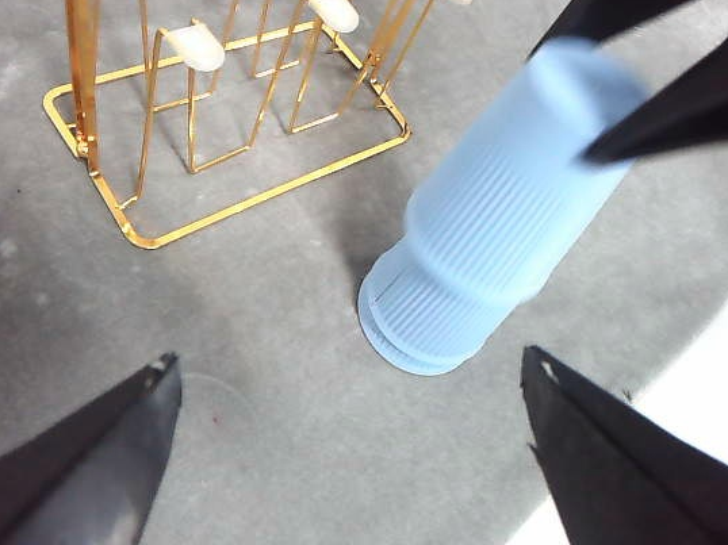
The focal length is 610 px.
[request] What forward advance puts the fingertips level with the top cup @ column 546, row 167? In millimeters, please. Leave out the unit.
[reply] 141
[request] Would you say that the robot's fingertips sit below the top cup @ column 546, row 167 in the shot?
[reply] yes
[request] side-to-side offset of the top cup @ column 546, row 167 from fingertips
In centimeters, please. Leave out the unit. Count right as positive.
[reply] 7.9
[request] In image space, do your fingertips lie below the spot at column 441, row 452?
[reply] no
